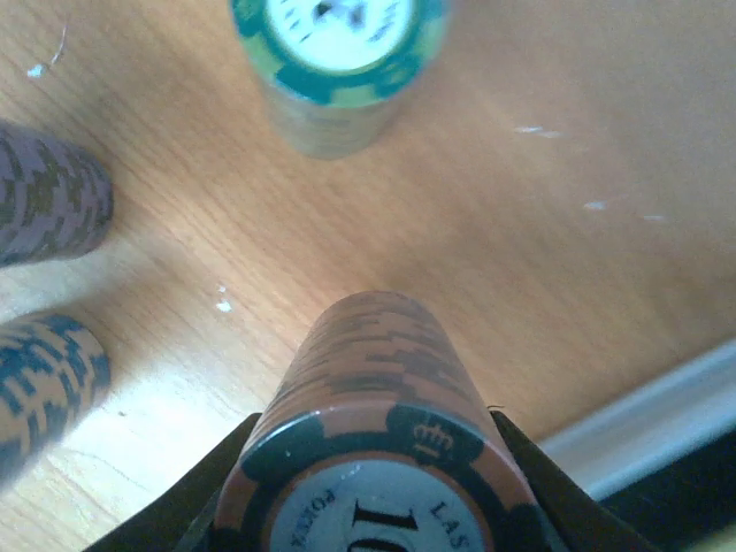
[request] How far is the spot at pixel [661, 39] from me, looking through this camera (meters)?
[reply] 0.159 m
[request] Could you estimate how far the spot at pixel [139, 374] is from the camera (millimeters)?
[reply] 151 mm
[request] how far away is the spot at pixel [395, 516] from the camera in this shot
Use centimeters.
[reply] 6.5 cm
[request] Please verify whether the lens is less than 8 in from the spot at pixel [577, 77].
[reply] Yep
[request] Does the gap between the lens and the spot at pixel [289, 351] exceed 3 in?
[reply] Yep
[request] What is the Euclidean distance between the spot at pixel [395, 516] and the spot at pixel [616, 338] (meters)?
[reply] 0.140 m
